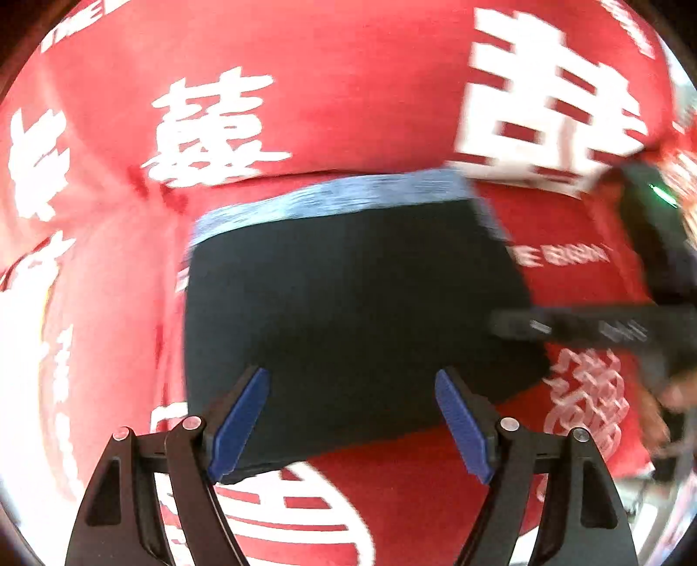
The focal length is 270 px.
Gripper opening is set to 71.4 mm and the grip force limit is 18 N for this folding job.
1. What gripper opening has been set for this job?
The gripper opening is set to 71.4 mm.
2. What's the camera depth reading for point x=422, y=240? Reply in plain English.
Estimated at 0.211m.
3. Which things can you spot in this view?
I can see a folded black cloth item with a blue-grey band, a red surface with white printed characters, two black gripper fingers with blue pads, and a blurry dark device at the right with part of a hand near it.
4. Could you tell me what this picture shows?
A black fabric item with a blue-grey band lies on a red surface printed with white characters, with two blue-padded gripper fingers reaching in from the bottom and a blurry dark device and part of a hand at the right.
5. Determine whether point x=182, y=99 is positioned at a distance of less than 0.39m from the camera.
Yes
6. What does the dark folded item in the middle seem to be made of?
It seems to be made of soft black fabric, with a blue-grey fabric band along its top edge.
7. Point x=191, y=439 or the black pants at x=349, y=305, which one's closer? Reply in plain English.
Should be point x=191, y=439.
